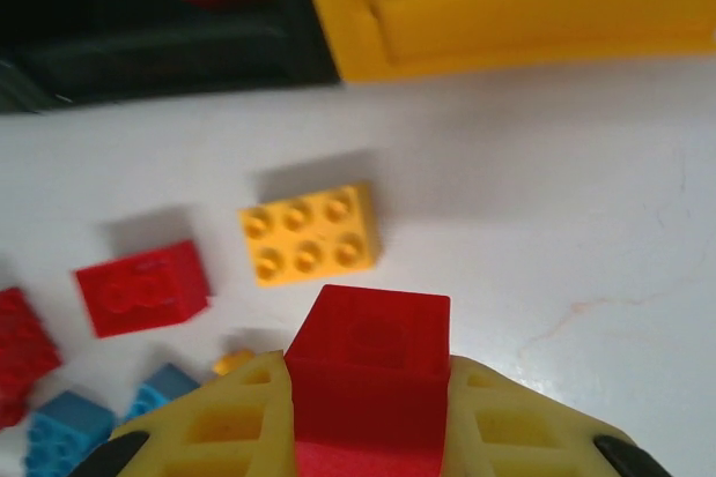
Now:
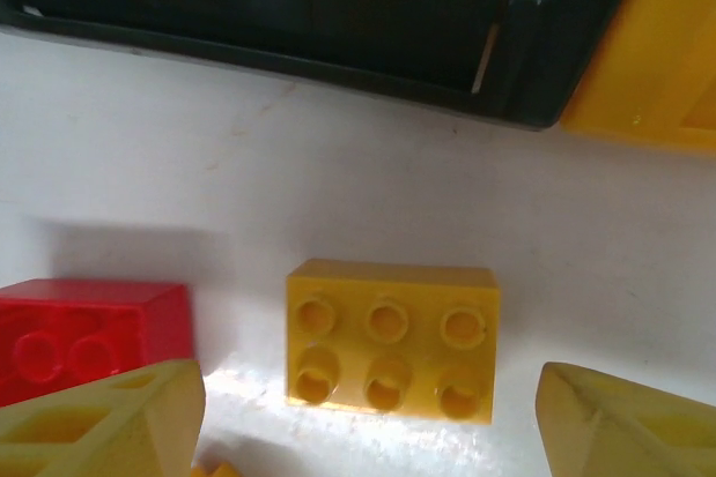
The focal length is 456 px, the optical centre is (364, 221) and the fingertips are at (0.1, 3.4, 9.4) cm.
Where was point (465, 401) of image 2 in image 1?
[352, 257]
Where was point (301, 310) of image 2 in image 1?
[248, 227]
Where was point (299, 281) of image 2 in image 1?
[244, 211]
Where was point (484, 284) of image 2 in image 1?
[344, 187]
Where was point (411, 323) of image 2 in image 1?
[309, 218]
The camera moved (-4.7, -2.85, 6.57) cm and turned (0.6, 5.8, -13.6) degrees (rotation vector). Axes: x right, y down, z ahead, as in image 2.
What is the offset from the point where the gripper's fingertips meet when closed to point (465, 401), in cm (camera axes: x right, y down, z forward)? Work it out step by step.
In image 1: (352, 257)
Lens distortion: small
Corrected for the turn = (352, 257) rotated by (-0.6, -5.8, 13.6) degrees = (297, 253)
Parallax in x = 297 - 465 = -168 px
Pixels from centre = 297 - 364 = -67 px
Depth = (focal length * move right - pixels from centre * move ahead) / parallax = (456 * (-4.7) - (-67) * 6.57) / (-168) = (-2143.2 - (-440.19)) / (-168) = -1703.01 / (-168) = 10.1 cm
Right of the camera = (x - centre x) * depth / focal length = (465 - 364) * 10.1 / 456 = 2.2 cm
Down from the camera = (y - centre y) * depth / focal length = (401 - 221) * 10.1 / 456 = 4.0 cm
Offset = (right, down, depth) - fingertips = (2.2, 4.0, 10.1) - (0.1, 3.4, 9.4) = (2.1, 0.6, 0.7) cm
Between the fingers? maybe
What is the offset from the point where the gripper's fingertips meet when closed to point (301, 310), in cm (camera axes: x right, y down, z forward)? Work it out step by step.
In image 1: (248, 227)
Lens distortion: small
Corrected for the turn = (248, 227) rotated by (-0.6, -5.8, 13.6) degrees = (199, 198)
Parallax in y = 198 - 310 = -112 px
Pixels from centre = 198 - 221 = -23 px
Depth = (focal length * move down - pixels from centre * move ahead) / parallax = (456 * (-2.85) - (-23) * 6.57) / (-112) = (-1299.6 - (-151.11)) / (-112) = -1148.49 / (-112) = 10.3 cm
Right of the camera = (x - centre x) * depth / focal length = (301 - 364) * 10.3 / 456 = -1.4 cm
Down from the camera = (y - centre y) * depth / focal length = (310 - 221) * 10.3 / 456 = 2.0 cm
Offset = (right, down, depth) - fingertips = (-1.4, 2.0, 10.3) - (0.1, 3.4, 9.4) = (-1.5, -1.4, 0.9) cm
Between the fingers? maybe
